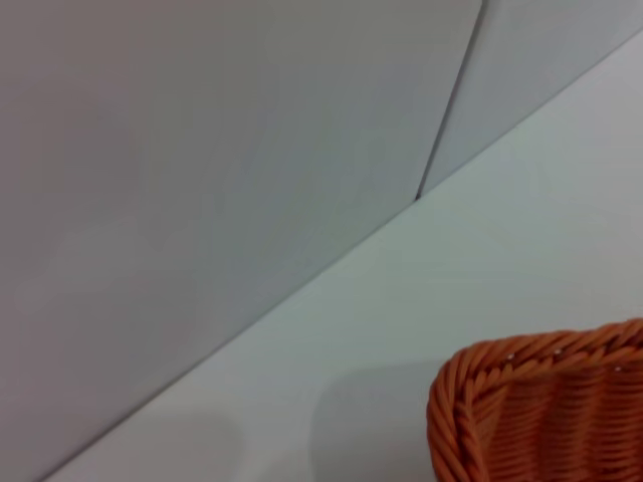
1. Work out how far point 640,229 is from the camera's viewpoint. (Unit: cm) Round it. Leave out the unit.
45
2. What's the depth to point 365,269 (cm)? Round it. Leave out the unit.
41
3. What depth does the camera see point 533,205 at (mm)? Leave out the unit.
456
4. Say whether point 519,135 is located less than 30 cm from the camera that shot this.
No
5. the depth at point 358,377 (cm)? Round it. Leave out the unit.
36
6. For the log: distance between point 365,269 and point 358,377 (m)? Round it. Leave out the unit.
0.08
